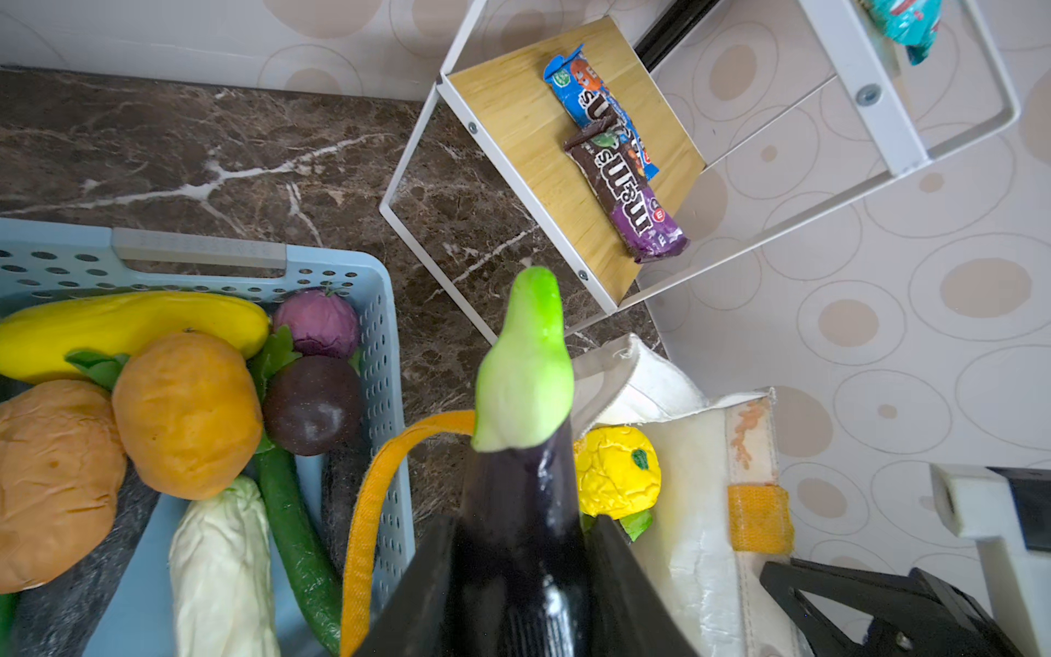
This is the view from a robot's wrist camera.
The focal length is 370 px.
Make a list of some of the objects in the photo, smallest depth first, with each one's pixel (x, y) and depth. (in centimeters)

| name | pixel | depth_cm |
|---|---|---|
| orange fruit | [187, 411] | 18.7 |
| green cucumber | [315, 585] | 24.2 |
| white tote bag | [713, 592] | 25.1 |
| blue plastic basket | [393, 409] | 25.2 |
| purple onion | [319, 322] | 26.4 |
| brown candy packet | [603, 150] | 29.3 |

